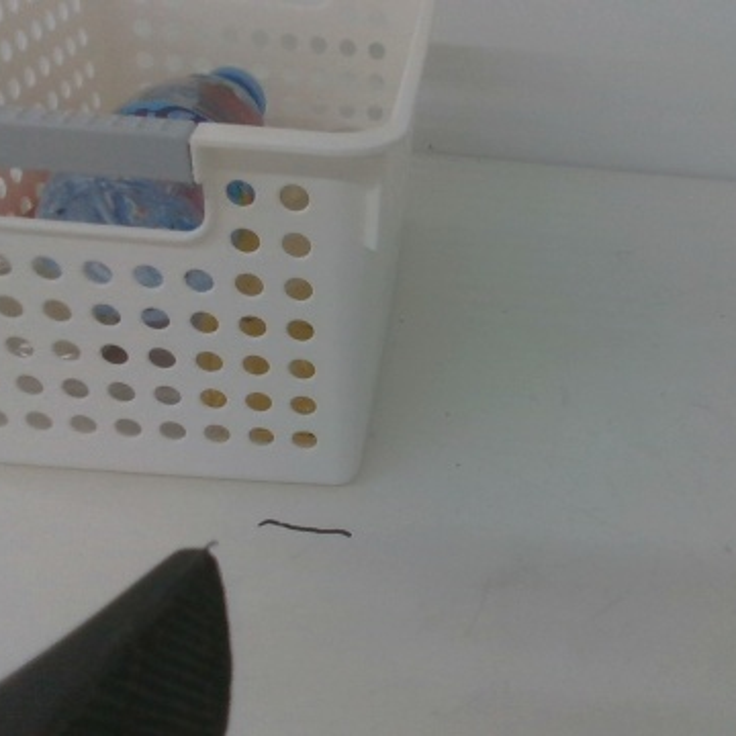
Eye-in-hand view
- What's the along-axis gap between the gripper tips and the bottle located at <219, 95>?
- Approximately 323 mm
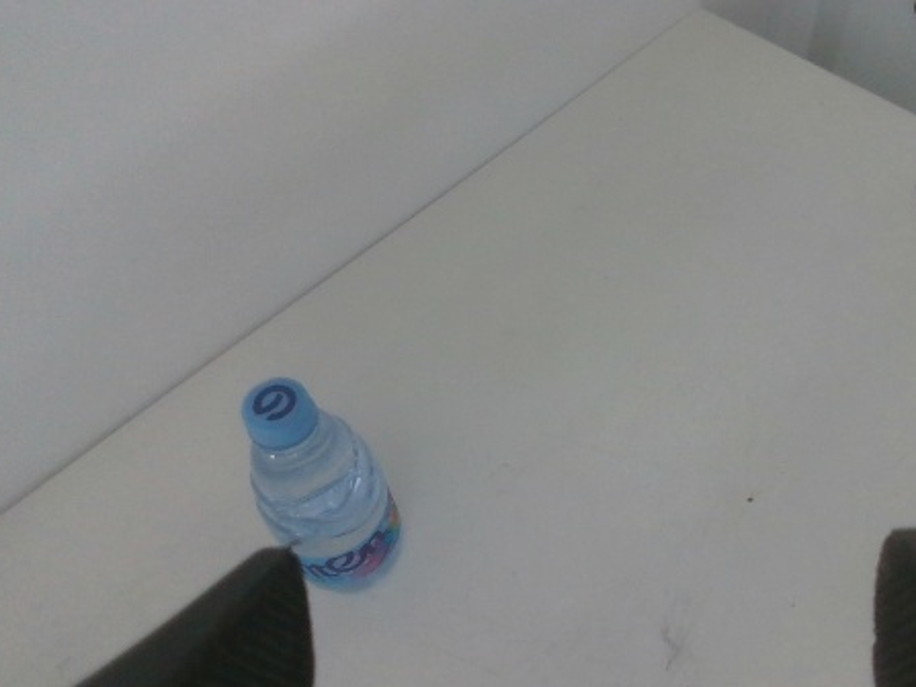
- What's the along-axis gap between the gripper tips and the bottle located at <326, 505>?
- Approximately 317 mm
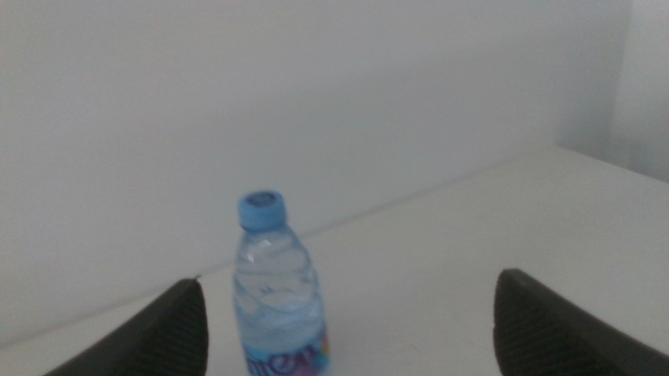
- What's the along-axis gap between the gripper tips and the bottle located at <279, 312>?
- Approximately 176 mm
